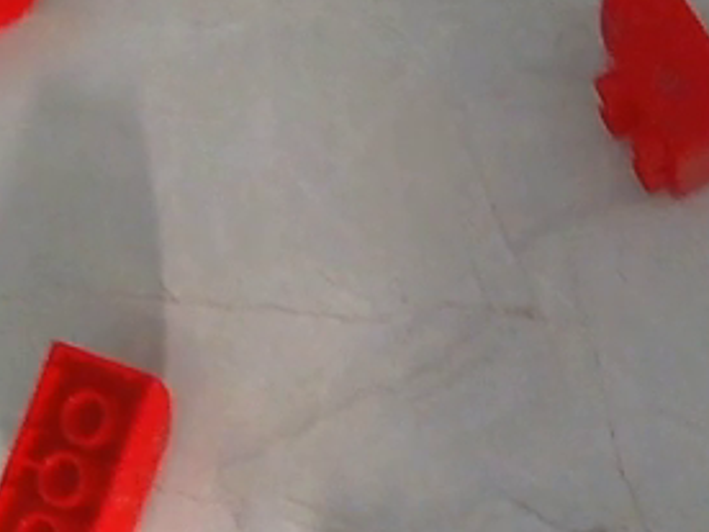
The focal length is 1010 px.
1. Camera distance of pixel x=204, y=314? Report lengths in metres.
0.271 m.
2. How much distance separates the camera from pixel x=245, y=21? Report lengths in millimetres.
289 mm.
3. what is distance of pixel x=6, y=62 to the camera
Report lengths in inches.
12.2 in.
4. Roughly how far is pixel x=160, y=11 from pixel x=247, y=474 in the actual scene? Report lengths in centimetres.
13.7 cm.
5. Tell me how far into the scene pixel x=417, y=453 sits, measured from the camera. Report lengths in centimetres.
24.5 cm.
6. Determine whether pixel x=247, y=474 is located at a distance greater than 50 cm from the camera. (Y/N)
N.
